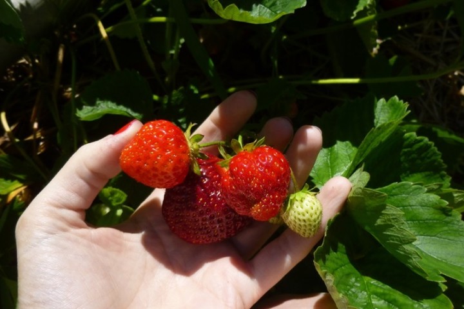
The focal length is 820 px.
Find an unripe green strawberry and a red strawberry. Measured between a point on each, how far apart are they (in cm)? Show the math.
Unripe green strawberry: pixel (303, 213), depth ≈ 33.1 cm
Red strawberry: pixel (202, 207), depth ≈ 34.2 cm
Difference in the image plane ≈ 4.2 cm
Depth difference = 34.2 − 33.1 = 1.1 cm
Total distance = √(difference in the image plane² + depth difference²) = √(4.2² + 1.1²) = 4.3 cm
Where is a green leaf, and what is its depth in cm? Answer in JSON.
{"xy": [385, 225], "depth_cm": 33.3}
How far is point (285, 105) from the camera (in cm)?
38.7
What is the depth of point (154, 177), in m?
0.33
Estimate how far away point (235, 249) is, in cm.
36.5
